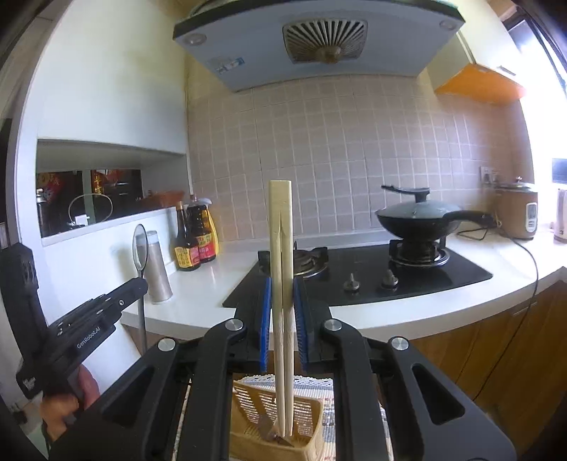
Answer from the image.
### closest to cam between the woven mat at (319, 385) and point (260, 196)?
The woven mat at (319, 385)

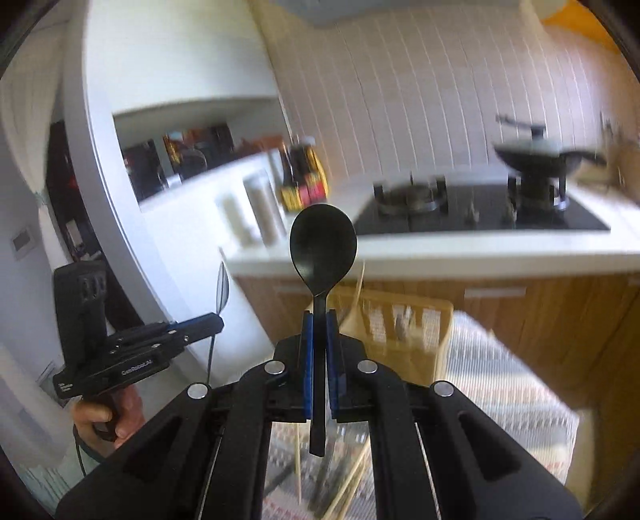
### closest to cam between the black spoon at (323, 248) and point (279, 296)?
The black spoon at (323, 248)

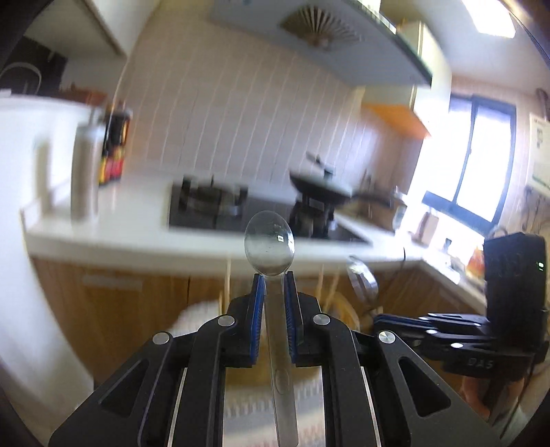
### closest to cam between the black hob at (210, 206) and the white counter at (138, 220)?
The white counter

